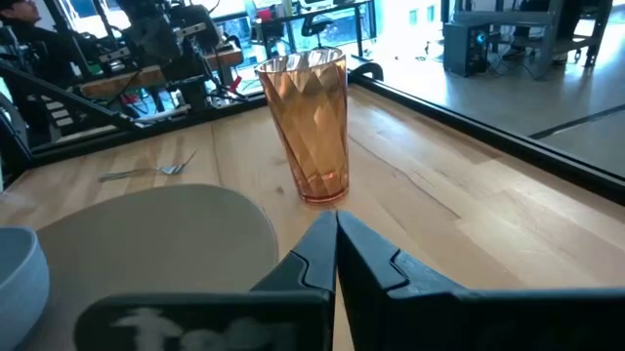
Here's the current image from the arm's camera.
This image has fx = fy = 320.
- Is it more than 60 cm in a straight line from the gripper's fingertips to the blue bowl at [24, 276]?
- no
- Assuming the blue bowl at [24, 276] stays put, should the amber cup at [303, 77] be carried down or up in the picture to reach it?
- down
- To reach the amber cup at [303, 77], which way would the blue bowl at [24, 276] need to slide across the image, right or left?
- right
